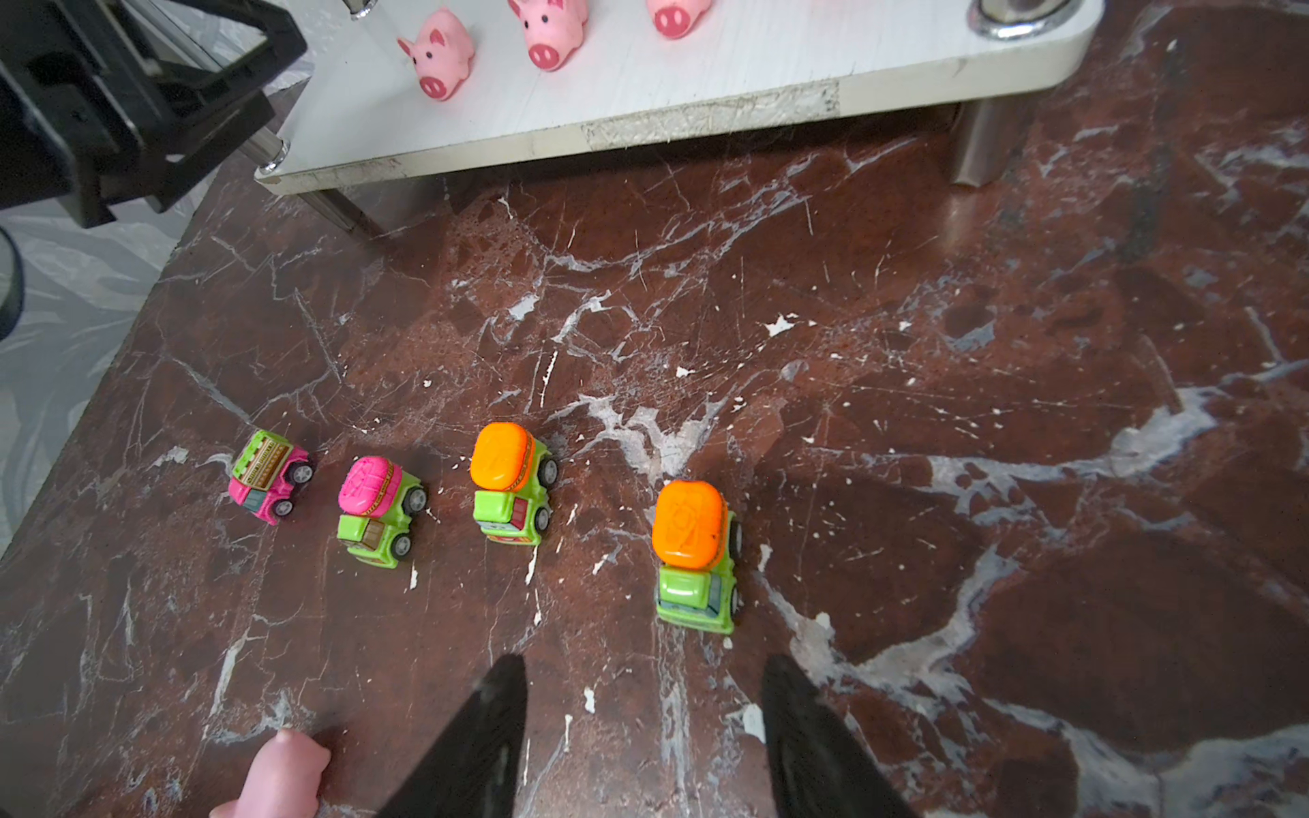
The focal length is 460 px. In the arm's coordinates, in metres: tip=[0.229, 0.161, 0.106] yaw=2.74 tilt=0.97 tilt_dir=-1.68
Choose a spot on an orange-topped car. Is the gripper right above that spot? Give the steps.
Orange-topped car: at (693, 549)
Going straight down, the gripper lands at: (734, 661)
Gap right in the image: about -0.003 m
Gap up in the image: about 0.033 m
Image right, in the arm's axes = (cos(yaw), sin(yaw)) = (cos(2.74), sin(2.74)) = (-0.920, 0.391)
Image up, in the arm's axes = (-sin(yaw), cos(yaw)) = (-0.391, -0.920)
Move = gap right * image right + gap up * image up = -0.003 * (-0.920, 0.391) + 0.033 * (-0.391, -0.920) = (-0.010, -0.032) m
Target = tip + move = (0.229, 0.161) + (-0.010, -0.032) = (0.219, 0.129) m
Distance to move = sqrt((-0.010)^2 + (-0.032)^2) = 0.034 m
Lined up (within 0.02 m)? 0.034 >= 0.02, so no
